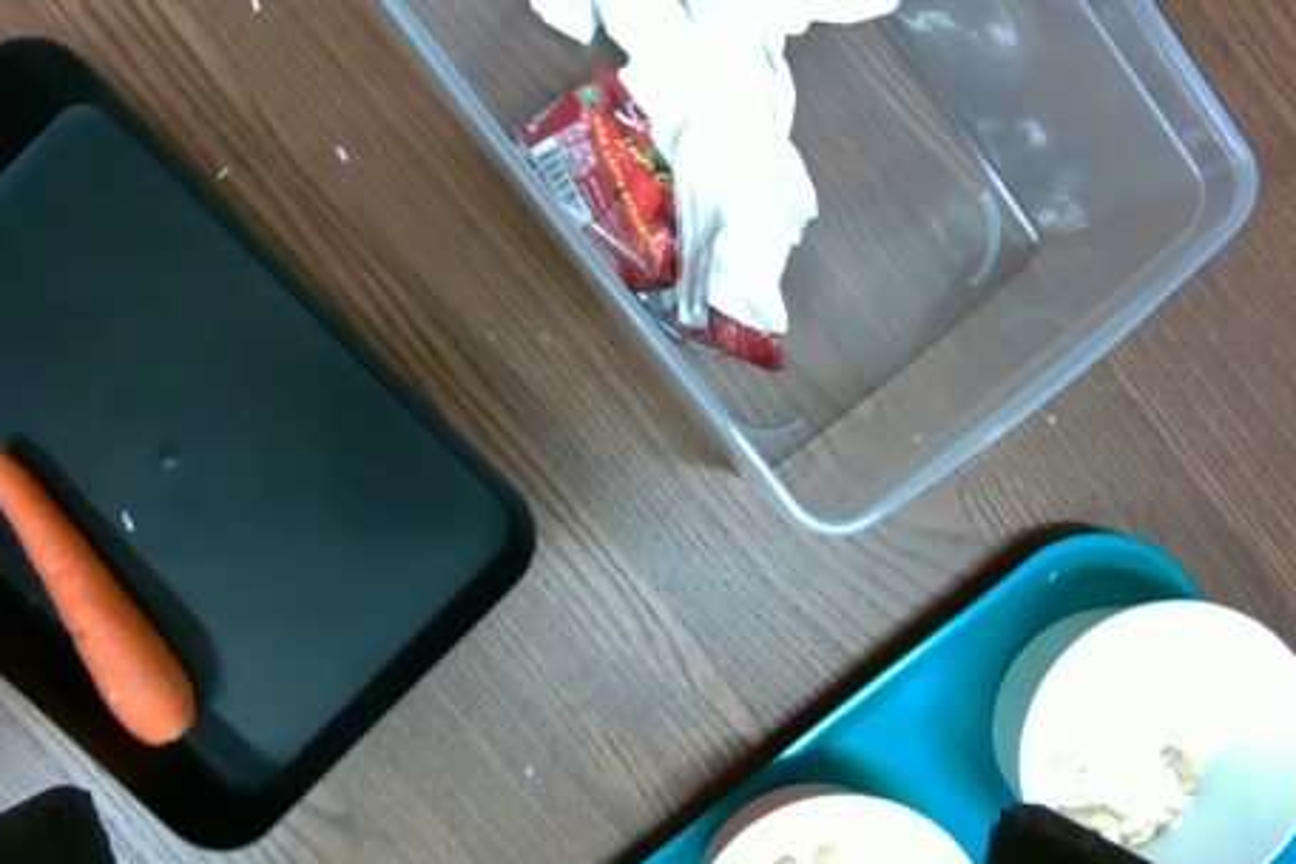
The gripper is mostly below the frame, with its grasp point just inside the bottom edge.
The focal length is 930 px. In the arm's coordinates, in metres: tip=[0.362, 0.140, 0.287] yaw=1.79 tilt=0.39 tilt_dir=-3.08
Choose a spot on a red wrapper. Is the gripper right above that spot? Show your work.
Red wrapper: at (598, 160)
Going straight down, the gripper lands at: (500, 545)
Error right in the image ≈ 0.035 m
Error up in the image ≈ 0.150 m
Image right, in the arm's axes = (cos(yaw), sin(yaw)) = (cos(1.79), sin(1.79)) = (-0.217, 0.976)
Image up, in the arm's axes = (-sin(yaw), cos(yaw)) = (-0.976, -0.217)
Move = error right * image right + error up * image up = 0.035 * (-0.217, 0.976) + 0.150 * (-0.976, -0.217) = (-0.154, 0.002) m
New position = tip + move = (0.362, 0.140) + (-0.154, 0.002) = (0.208, 0.142) m
Length of the move = sqrt((-0.154)^2 + 0.002^2) = 0.154 m
Lined up (within 0.02 m)? 0.154 >= 0.02, so no
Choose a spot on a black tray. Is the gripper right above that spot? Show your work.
Black tray: at (240, 430)
Going straight down, the gripper lands at: (500, 545)
Error right in the image ≈ -0.107 m
Error up in the image ≈ 0.047 m
Image right, in the arm's axes = (cos(yaw), sin(yaw)) = (cos(1.79), sin(1.79)) = (-0.217, 0.976)
Image up, in the arm's axes = (-sin(yaw), cos(yaw)) = (-0.976, -0.217)
Move = error right * image right + error up * image up = -0.107 * (-0.217, 0.976) + 0.047 * (-0.976, -0.217) = (-0.023, -0.115) m
New position = tip + move = (0.362, 0.140) + (-0.023, -0.115) = (0.339, 0.025) m
Length of the move = sqrt((-0.023)^2 + (-0.115)^2) = 0.117 m
Lined up (within 0.02 m)? 0.117 >= 0.02, so no
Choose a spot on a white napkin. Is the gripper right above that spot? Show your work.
White napkin: at (706, 75)
Going straight down, the gripper lands at: (500, 545)
Error right in the image ≈ 0.076 m
Error up in the image ≈ 0.182 m
Image right, in the arm's axes = (cos(yaw), sin(yaw)) = (cos(1.79), sin(1.79)) = (-0.217, 0.976)
Image up, in the arm's axes = (-sin(yaw), cos(yaw)) = (-0.976, -0.217)
Move = error right * image right + error up * image up = 0.076 * (-0.217, 0.976) + 0.182 * (-0.976, -0.217) = (-0.194, 0.035) m
New position = tip + move = (0.362, 0.140) + (-0.194, 0.035) = (0.168, 0.175) m
Length of the move = sqrt((-0.194)^2 + 0.035^2) = 0.197 m
Lined up (within 0.02 m)? 0.197 >= 0.02, so no
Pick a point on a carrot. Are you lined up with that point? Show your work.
Carrot: at (143, 686)
Going straight down, the gripper lands at: (500, 545)
Error right in the image ≈ -0.141 m
Error up in the image ≈ -0.054 m
Image right, in the arm's axes = (cos(yaw), sin(yaw)) = (cos(1.79), sin(1.79)) = (-0.217, 0.976)
Image up, in the arm's axes = (-sin(yaw), cos(yaw)) = (-0.976, -0.217)
Move = error right * image right + error up * image up = -0.141 * (-0.217, 0.976) + (-0.054) * (-0.976, -0.217) = (0.083, -0.126) m
New position = tip + move = (0.362, 0.140) + (0.083, -0.126) = (0.445, 0.014) m
Length of the move = sqrt(0.083^2 + (-0.126)^2) = 0.151 m
Lined up (within 0.02 m)? 0.151 >= 0.02, so no
